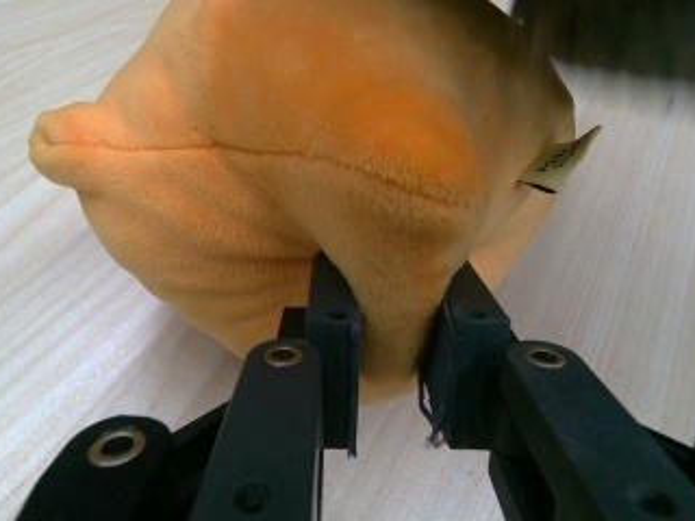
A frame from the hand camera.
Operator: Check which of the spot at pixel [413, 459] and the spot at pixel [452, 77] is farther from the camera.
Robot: The spot at pixel [413, 459].
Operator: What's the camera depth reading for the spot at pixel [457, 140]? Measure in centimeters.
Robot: 7.4 centimeters.
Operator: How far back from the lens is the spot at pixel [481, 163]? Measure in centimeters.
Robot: 7.7 centimeters.
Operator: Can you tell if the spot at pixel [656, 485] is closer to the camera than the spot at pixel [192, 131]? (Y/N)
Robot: Y.
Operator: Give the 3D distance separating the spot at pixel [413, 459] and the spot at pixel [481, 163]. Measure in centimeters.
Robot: 11.2 centimeters.
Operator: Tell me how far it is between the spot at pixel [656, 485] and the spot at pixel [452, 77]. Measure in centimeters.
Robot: 6.5 centimeters.
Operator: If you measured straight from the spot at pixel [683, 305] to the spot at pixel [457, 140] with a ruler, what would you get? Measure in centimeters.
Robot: 19.7 centimeters.
